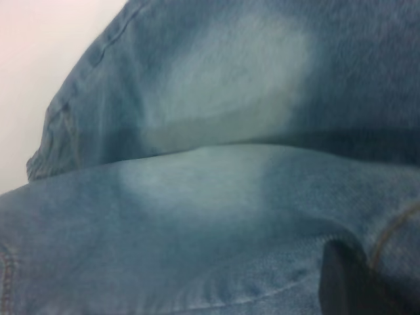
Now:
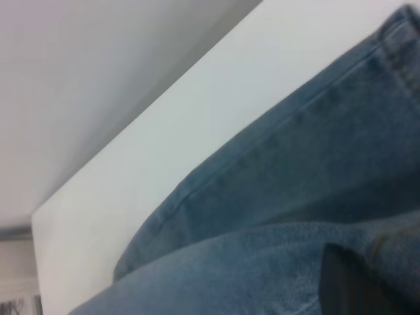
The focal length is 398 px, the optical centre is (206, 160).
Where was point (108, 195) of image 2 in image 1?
[40, 11]
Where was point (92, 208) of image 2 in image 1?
[21, 28]
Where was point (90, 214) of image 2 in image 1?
[17, 36]
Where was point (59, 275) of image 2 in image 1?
out of view
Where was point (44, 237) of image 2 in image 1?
out of view
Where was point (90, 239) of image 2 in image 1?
[17, 64]
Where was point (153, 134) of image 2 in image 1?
out of view
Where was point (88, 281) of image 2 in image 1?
[13, 110]
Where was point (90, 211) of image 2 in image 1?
[18, 33]
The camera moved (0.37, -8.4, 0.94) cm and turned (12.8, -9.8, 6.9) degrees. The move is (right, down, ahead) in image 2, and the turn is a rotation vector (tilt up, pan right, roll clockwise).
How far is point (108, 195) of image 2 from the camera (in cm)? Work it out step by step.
Match in image 1: (40, 11)
Lens distortion: small
Corrected for the turn = (40, 11) rotated by (-12.8, 9.8, -6.9) degrees = (112, 126)
Parallax in y = 126 − 195 = -69 px
Pixels from centre = 126 − 160 = -34 px
Depth = (focal length × move down − pixels from centre × move ahead) ÷ parallax = (398 × (-8.4) − (-34) × 0.94) ÷ (-69) = (-3343.2 − (-31.96)) ÷ (-69) = -3311.24 ÷ (-69) = 48.0 cm
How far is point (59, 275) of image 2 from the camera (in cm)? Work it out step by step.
Match in image 1: out of view, so can't triangulate
Depth by eye ≈ 64.4 cm
